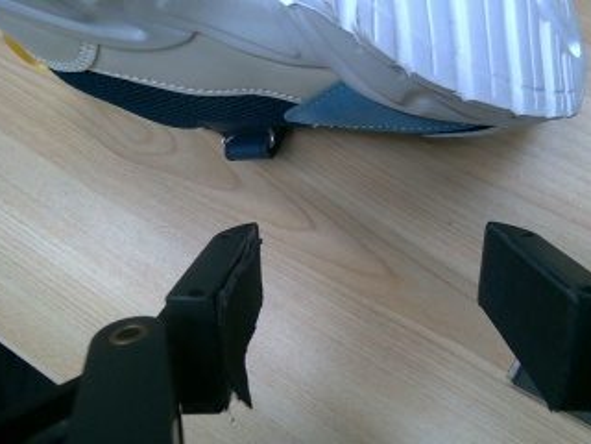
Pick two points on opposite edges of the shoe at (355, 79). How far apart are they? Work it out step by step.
Real span ≈ 17.8 cm
Edges: (61, 79), (584, 79)
Span in pixels = 584 - 61 = 523 px
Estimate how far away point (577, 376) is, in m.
0.072
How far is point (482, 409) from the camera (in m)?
0.159
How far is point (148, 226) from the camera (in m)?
0.183
